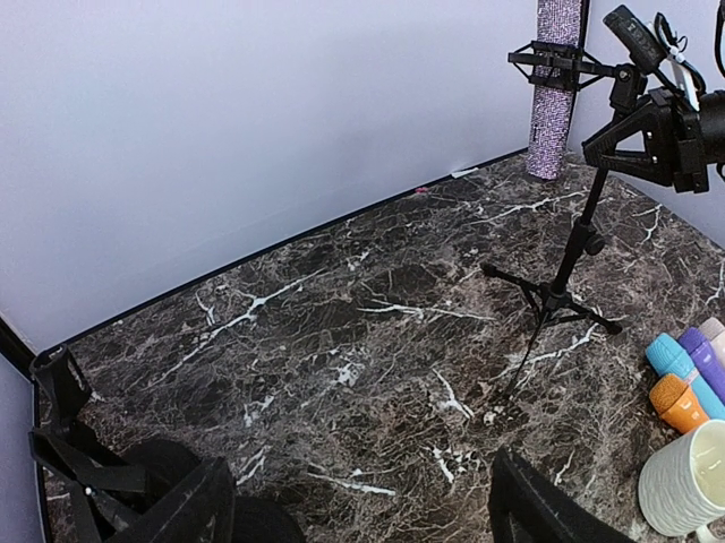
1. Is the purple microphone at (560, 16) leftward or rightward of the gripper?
right
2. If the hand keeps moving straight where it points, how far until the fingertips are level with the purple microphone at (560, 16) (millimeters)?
244
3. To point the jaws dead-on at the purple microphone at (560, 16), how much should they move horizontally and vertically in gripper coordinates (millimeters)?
right by 166; up by 183
